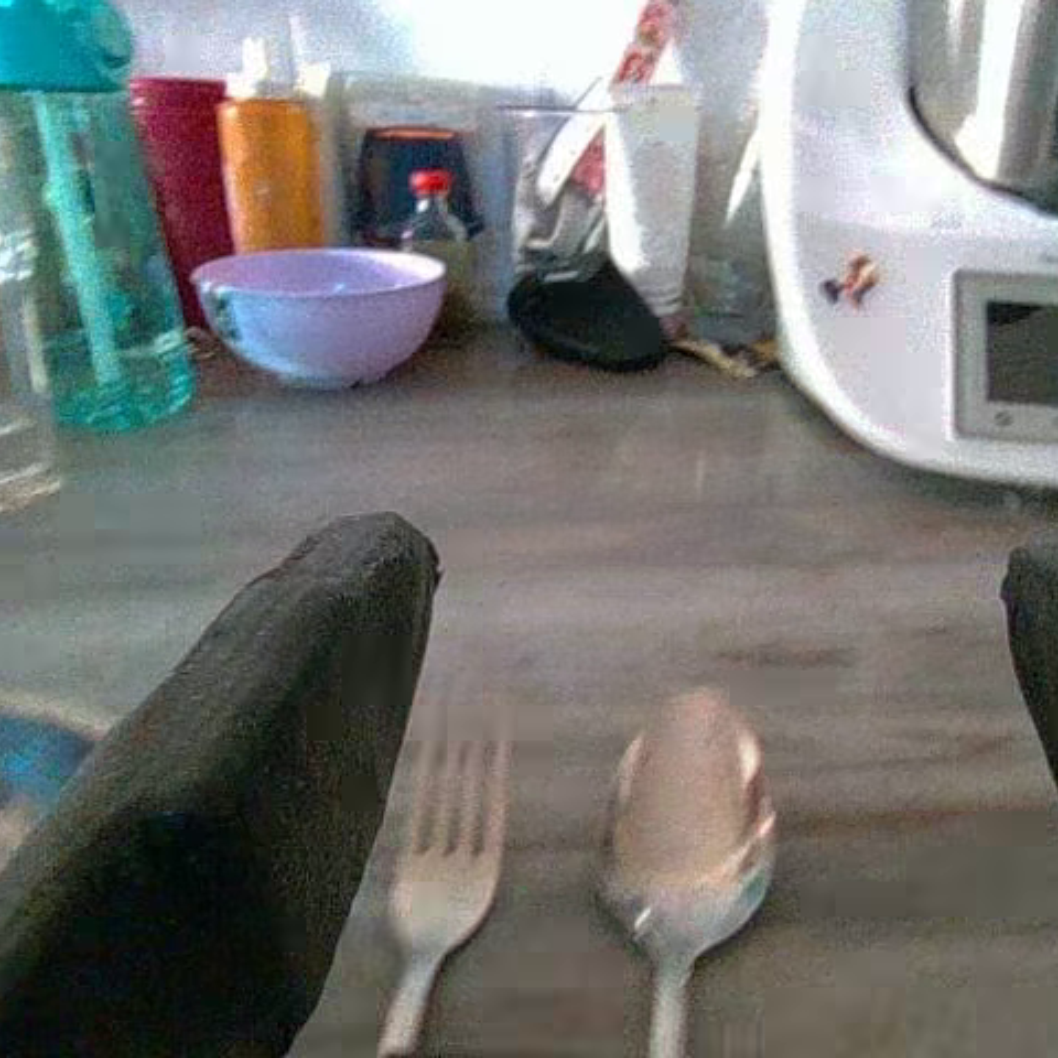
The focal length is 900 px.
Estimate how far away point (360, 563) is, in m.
0.084
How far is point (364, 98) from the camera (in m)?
0.605
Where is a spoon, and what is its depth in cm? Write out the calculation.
Pixel: (691, 836)
Edges: (603, 859), (765, 889)
Apparent span = sqrt((765 - 603)^2 + (889 - 859)^2) = 165 px
Physical span: about 3.7 cm
Depth = focal length * physical span / apparent span = 900 * 3.7 / 165 = 20.2 cm
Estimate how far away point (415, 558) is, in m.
0.093
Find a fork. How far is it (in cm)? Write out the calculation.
Pixel: (450, 860)
Edges: (395, 878), (493, 895)
Apparent span = sqrt((493 - 395)^2 + (895 - 878)^2) = 99 px
Physical span: about 2.3 cm
Depth = focal length * physical span / apparent span = 900 * 2.3 / 99 = 20.9 cm
